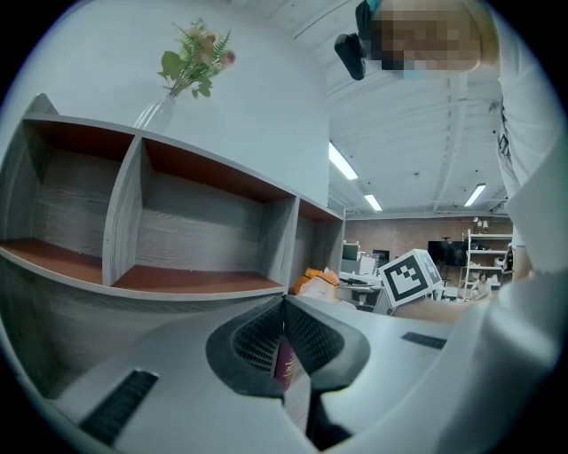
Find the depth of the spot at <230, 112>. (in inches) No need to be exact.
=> 13
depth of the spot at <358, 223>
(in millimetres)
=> 5084
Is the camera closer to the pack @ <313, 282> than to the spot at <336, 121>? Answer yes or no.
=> Yes.
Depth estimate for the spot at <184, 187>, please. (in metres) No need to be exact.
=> 0.26
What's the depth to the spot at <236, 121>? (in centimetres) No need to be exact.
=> 34
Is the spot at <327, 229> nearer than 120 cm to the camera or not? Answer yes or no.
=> Yes.
